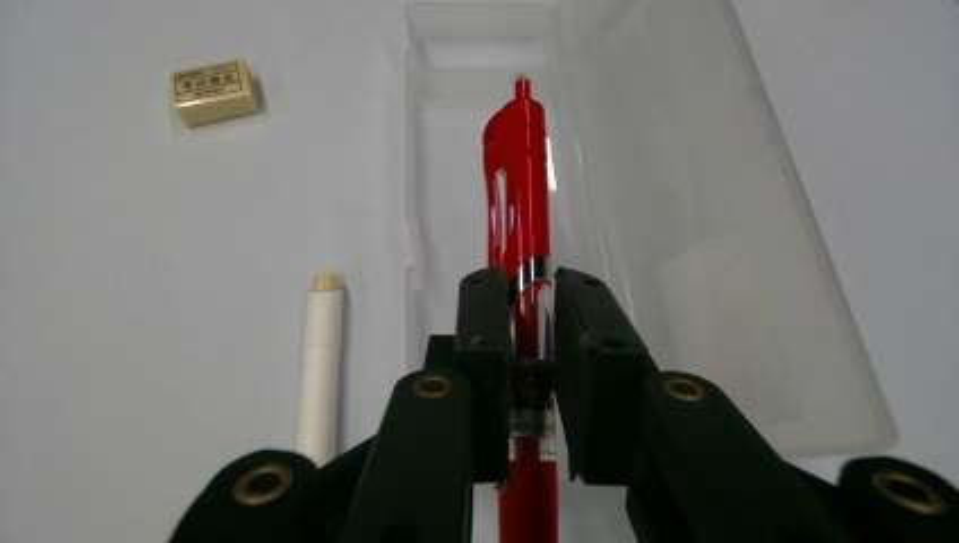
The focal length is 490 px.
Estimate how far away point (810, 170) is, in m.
0.227
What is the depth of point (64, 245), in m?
0.196
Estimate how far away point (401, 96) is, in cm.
23.4
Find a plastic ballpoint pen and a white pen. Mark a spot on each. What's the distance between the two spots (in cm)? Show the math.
Plastic ballpoint pen: at (514, 134), depth ≈ 10.1 cm
White pen: at (324, 302), depth ≈ 17.9 cm
Difference across the image ≈ 7.5 cm
Depth difference = 17.9 − 10.1 = 7.8 cm
Straight-line distance = √(difference across the image² + depth difference²) = √(7.5² + 7.8²) = 10.8 cm
